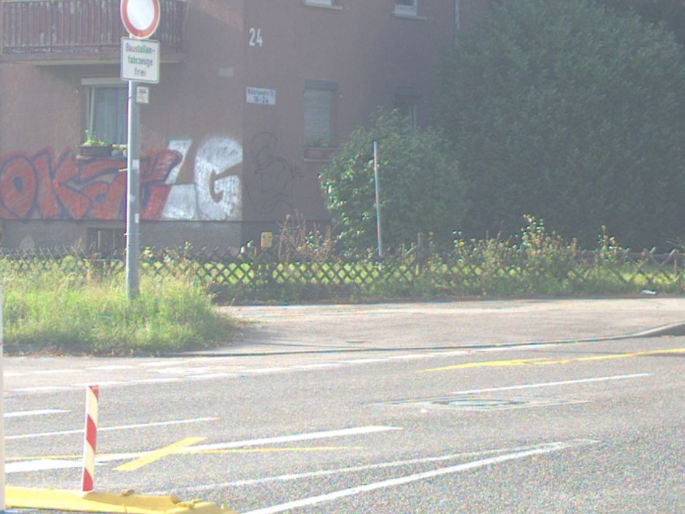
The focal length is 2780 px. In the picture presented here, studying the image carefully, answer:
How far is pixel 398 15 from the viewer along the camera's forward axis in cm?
5220

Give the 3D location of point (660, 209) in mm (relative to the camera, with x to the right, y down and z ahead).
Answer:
(5615, -832, 49169)

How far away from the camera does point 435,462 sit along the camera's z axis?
16.0m

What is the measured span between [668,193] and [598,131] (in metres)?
1.68

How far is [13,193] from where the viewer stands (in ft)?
167

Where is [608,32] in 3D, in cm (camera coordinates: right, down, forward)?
(480, -402, 5024)

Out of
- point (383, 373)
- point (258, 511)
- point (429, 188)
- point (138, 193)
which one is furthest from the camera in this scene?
point (138, 193)

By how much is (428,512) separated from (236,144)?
35.2m

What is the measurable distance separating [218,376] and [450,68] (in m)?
30.3

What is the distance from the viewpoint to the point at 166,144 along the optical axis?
4917 centimetres

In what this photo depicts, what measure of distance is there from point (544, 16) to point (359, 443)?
34180 millimetres

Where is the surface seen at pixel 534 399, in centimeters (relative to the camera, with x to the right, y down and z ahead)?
(145, 107, 2102)

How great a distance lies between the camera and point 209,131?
160ft

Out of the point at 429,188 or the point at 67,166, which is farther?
the point at 67,166

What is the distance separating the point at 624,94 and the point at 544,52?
1623 millimetres

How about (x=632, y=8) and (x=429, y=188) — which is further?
(x=632, y=8)

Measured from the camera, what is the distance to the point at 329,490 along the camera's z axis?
14.5 metres

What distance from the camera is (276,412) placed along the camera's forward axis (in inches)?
782

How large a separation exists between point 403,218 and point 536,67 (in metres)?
5.35

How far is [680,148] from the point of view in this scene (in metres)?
49.5

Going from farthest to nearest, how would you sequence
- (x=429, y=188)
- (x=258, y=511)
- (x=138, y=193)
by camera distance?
1. (x=138, y=193)
2. (x=429, y=188)
3. (x=258, y=511)

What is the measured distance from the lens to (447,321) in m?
31.1

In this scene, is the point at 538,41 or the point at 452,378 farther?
the point at 538,41
